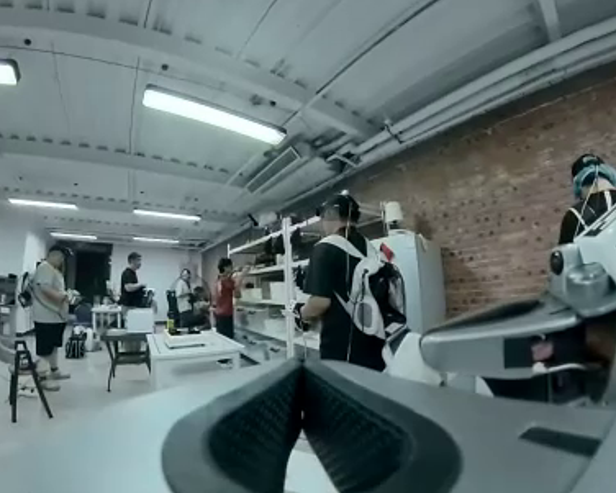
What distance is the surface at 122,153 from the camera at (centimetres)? Roughly 252.3 centimetres.
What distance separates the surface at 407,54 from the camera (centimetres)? The depth is 157.2 centimetres.
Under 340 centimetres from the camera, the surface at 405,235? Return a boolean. true
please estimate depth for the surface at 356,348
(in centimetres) Maybe 103.4 centimetres.
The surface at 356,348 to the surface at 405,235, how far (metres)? 0.973 metres or so.
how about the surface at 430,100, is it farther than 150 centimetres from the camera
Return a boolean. true
